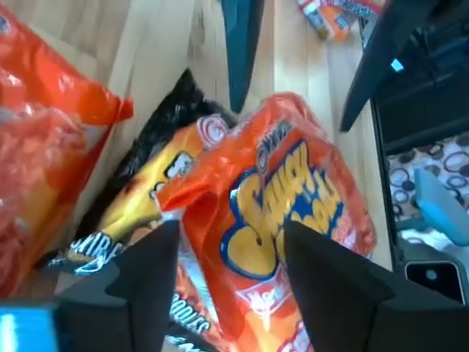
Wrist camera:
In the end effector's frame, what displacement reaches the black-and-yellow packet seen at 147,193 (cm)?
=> 3.3 left, then 0.9 up, then 1.6 forward
